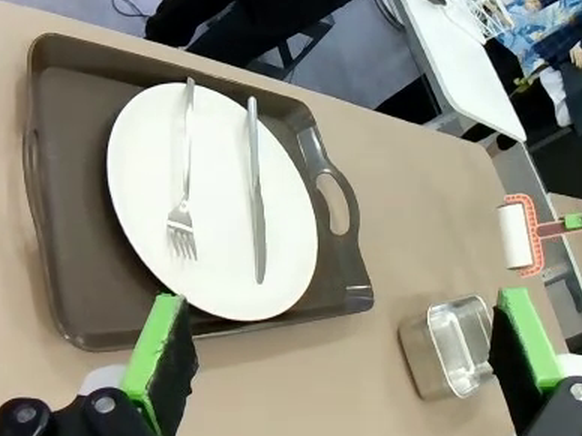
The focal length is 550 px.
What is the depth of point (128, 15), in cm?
160.5
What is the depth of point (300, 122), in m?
0.71
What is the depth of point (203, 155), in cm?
54.3
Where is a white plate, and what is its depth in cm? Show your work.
Position in the image: (144, 155)
Edges: (140, 95), (283, 311)
Size in pixels = sqrt((283 - 140)**2 + (311 - 95)**2) = 259 px
True size ~ 25.1 cm
Distance from the camera = focal length * true size / size in pixels = 550 * 25.1 / 259 = 53.3 cm
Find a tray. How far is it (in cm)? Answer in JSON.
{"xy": [101, 288], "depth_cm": 40.0}
